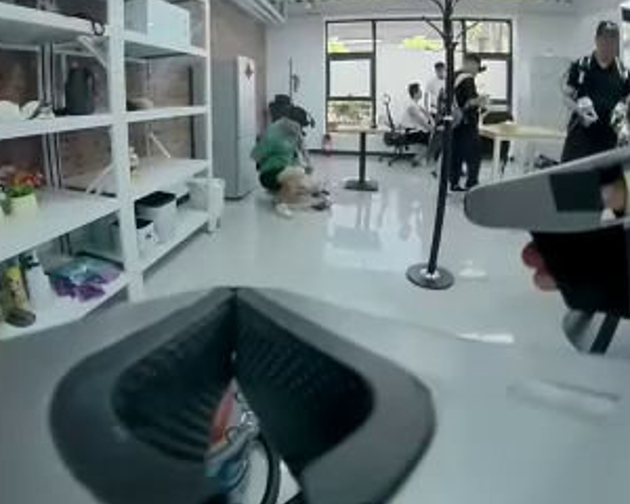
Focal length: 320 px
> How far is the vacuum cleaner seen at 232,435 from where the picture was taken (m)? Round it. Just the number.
0.7
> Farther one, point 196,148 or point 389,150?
point 389,150
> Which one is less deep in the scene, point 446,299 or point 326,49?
point 446,299
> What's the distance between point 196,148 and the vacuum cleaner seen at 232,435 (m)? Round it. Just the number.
2.8
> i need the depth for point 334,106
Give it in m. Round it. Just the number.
5.0
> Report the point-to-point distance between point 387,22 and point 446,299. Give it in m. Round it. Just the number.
4.7
